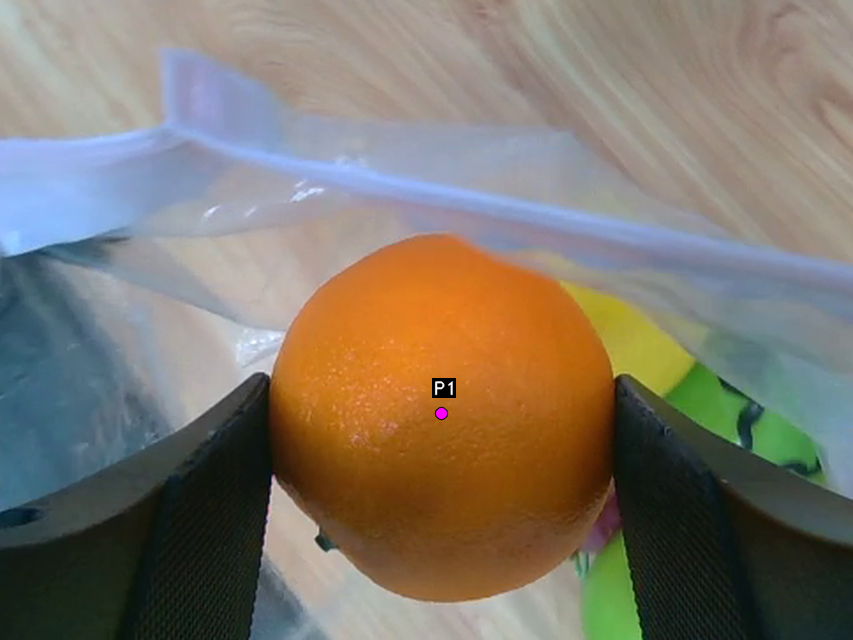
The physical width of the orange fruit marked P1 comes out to 6 cm.
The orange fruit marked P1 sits 12 cm from the camera.
